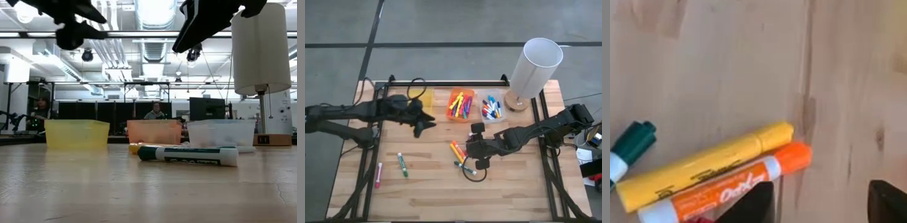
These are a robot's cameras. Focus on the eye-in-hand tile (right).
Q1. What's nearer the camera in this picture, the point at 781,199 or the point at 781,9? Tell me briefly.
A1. Looks like the point at 781,199.

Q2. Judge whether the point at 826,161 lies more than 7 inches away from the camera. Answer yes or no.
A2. Yes

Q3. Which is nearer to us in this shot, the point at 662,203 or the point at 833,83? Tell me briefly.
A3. The point at 662,203 is in front.

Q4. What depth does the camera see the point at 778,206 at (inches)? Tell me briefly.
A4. Roughly 10.8 inches from the viewpoint.

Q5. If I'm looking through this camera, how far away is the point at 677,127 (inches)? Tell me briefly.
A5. Around 10.6 inches.

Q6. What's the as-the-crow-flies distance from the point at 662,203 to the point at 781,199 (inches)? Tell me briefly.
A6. Estimated: 3.3 inches.

